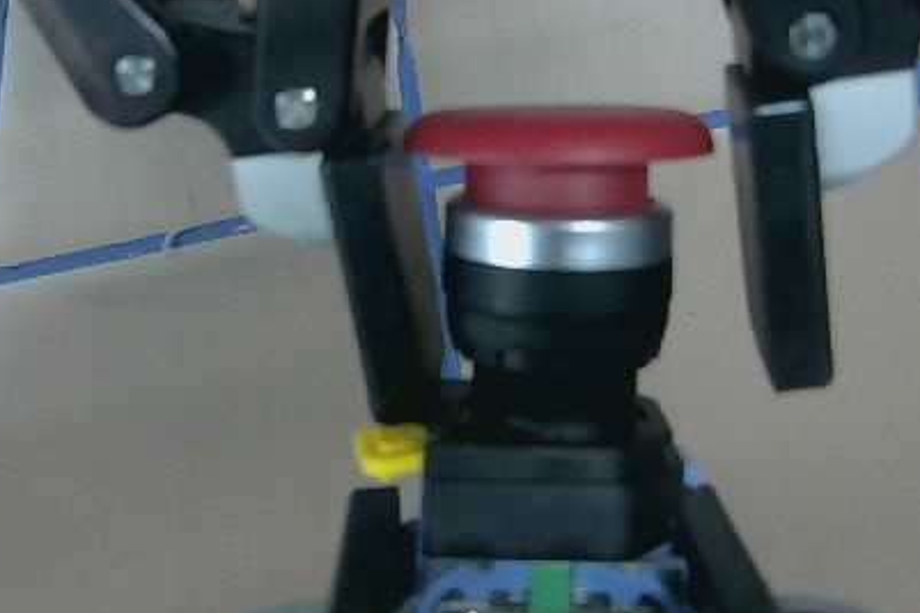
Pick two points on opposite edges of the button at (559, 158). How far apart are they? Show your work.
Actual span: about 1.3 cm
Endpoints: (559, 106), (559, 216)
Span in the image = 216 - 106 = 110 px
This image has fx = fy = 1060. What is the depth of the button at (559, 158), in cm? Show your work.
Depth = focal length * actual span / span in the image = 1060 * 1.3 / 110 = 12.5 cm
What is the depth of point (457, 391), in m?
0.14
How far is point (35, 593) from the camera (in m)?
0.46
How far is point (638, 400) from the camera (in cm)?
13.7
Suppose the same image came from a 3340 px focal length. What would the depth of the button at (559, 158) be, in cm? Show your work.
Depth = focal length * actual span / span in the image = 3340 * 1.3 / 110 = 39.5 cm
